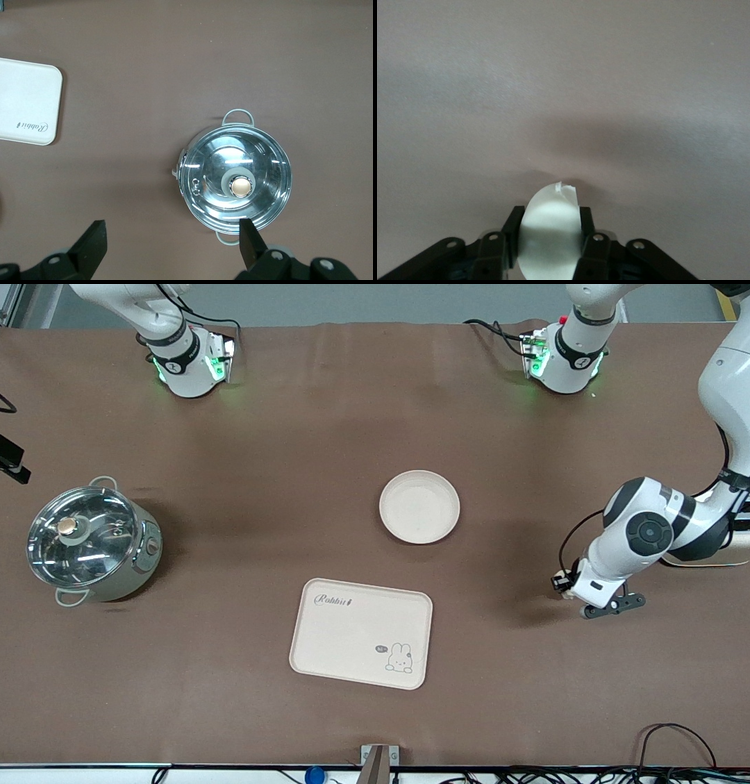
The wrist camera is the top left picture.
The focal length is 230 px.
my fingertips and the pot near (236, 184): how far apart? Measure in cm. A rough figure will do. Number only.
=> 30
